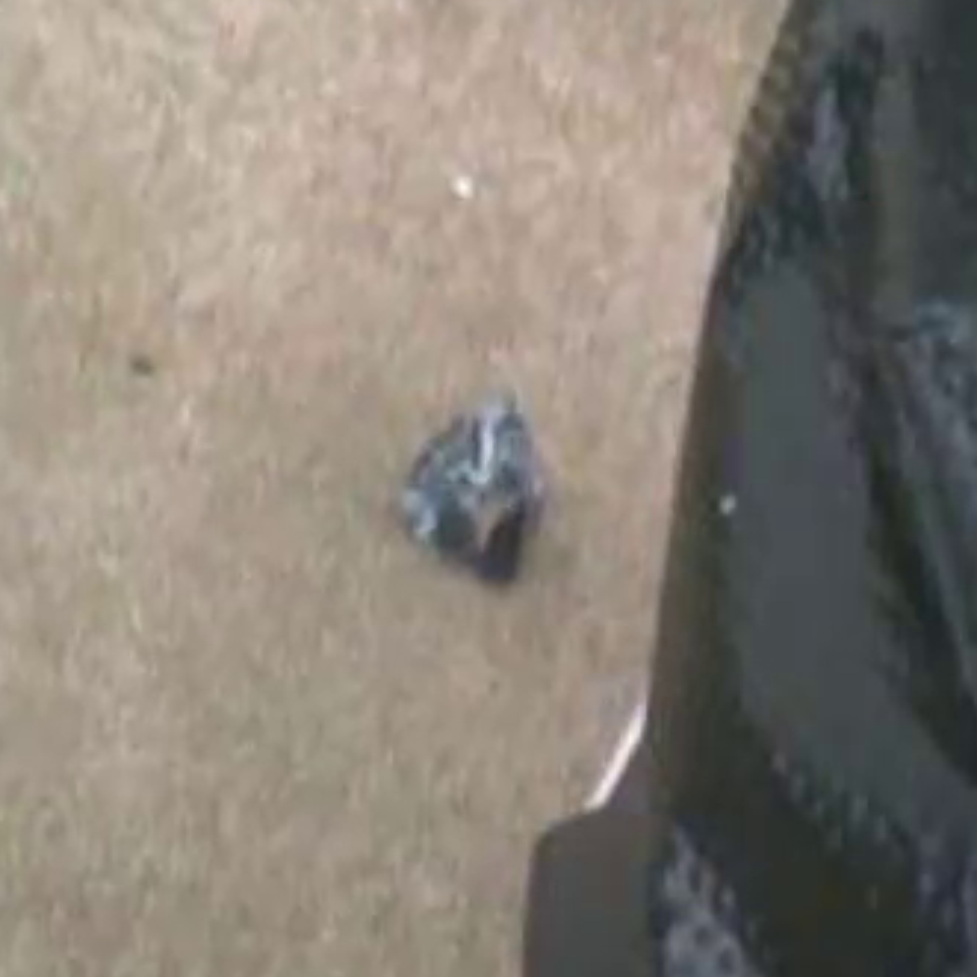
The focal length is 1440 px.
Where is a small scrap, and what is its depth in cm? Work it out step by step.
Position in the image: (476, 485)
Endpoints: (423, 450), (542, 509)
Apparent size = √((542 − 423)² + (509 − 450)²) = 133 px
True size ≈ 3.9 cm
Distance = focal length × true size ÷ apparent size = 1440 × 3.9 ÷ 133 = 42.2 cm
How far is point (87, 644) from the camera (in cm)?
39.2
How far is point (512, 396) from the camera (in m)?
0.458
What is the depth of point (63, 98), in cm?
43.0
